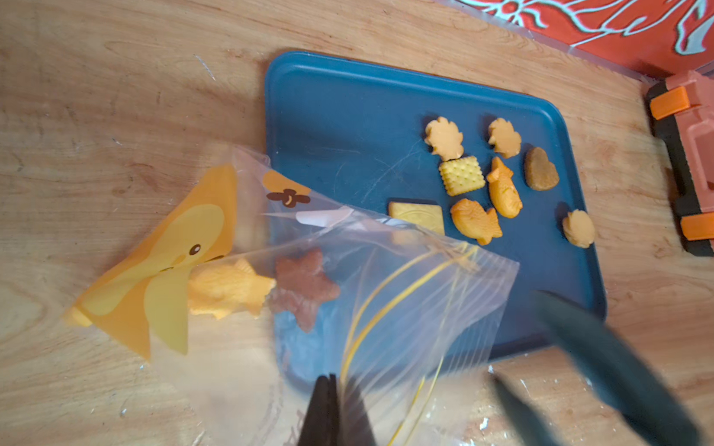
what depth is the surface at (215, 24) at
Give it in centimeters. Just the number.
24.1

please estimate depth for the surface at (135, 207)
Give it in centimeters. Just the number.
19.1

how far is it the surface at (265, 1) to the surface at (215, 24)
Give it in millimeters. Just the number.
55

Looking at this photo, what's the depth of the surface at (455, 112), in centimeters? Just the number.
33.3

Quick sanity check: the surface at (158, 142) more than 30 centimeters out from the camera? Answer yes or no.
No.

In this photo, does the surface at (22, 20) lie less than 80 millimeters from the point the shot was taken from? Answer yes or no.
No.

